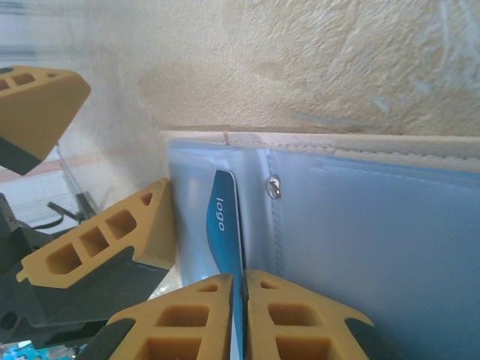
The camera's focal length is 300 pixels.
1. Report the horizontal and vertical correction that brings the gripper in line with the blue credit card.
0.6 centimetres to the left and 0.1 centimetres up
